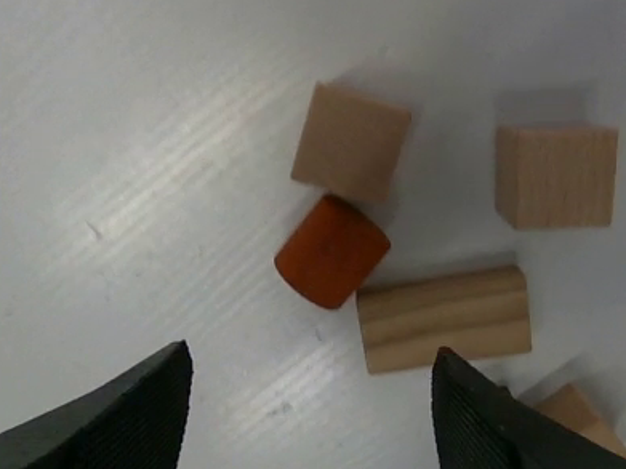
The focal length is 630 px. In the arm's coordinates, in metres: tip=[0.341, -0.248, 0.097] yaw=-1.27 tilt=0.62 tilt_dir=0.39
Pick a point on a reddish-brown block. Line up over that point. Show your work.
Reddish-brown block: pixel (329, 256)
Going straight down, the gripper lands at: (327, 287)
Error right in the image ≈ 0.000 m
Error up in the image ≈ 0.010 m
Image right, in the arm's axes = (cos(yaw), sin(yaw)) = (cos(-1.27), sin(-1.27)) = (0.296, -0.955)
Image up, in the arm's axes = (-sin(yaw), cos(yaw)) = (0.955, 0.296)
Move = error right × image right + error up × image up = 0.000 × (0.296, -0.955) + 0.010 × (0.955, 0.296) = (0.010, 0.003) m
Target = tip + move = (0.341, -0.248) + (0.010, 0.003) = (0.351, -0.245) m
Distance to move = √(0.010² + 0.003²) = 0.010 m
Already lined up (within 0.02 m)? 0.010 < 0.02, so yes
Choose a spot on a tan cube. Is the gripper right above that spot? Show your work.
Tan cube: pixel (354, 133)
Going straight down, the gripper lands at: (327, 287)
Error right in the image ≈ 0.008 m
Error up in the image ≈ 0.050 m
Image right, in the arm's axes = (cos(yaw), sin(yaw)) = (cos(-1.27), sin(-1.27)) = (0.296, -0.955)
Image up, in the arm's axes = (-sin(yaw), cos(yaw)) = (0.955, 0.296)
Move = error right × image right + error up × image up = 0.008 × (0.296, -0.955) + 0.050 × (0.955, 0.296) = (0.050, 0.007) m
Target = tip + move = (0.341, -0.248) + (0.050, 0.007) = (0.391, -0.241) m
Distance to move = √(0.050² + 0.007²) = 0.050 m
Lined up (within 0.02 m)? 0.050 ≥ 0.02, so no
